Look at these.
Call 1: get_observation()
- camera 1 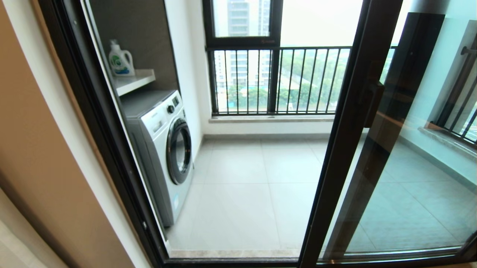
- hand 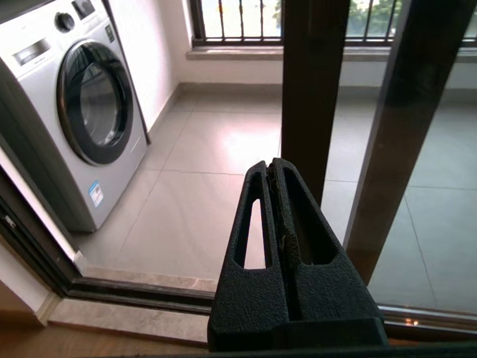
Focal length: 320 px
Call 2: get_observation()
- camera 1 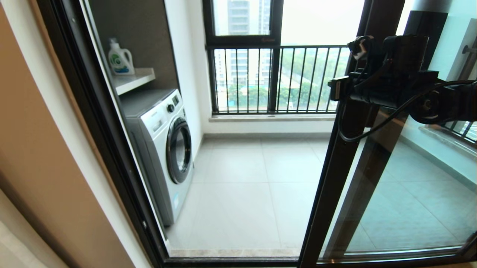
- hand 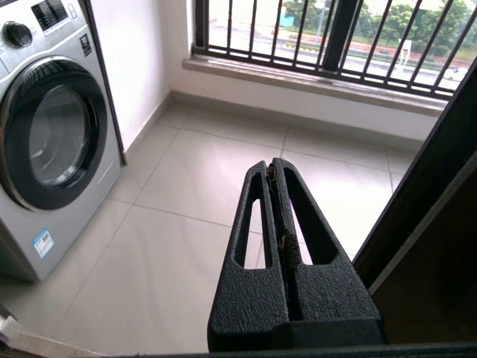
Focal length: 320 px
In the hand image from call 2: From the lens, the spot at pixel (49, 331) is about 107.6 centimeters away.
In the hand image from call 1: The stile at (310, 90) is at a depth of 49.6 centimeters.
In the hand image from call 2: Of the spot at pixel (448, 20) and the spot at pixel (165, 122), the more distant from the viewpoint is the spot at pixel (165, 122).
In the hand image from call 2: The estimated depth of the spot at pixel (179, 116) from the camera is 188.4 centimeters.
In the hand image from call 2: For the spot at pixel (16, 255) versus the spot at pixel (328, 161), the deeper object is the spot at pixel (328, 161).
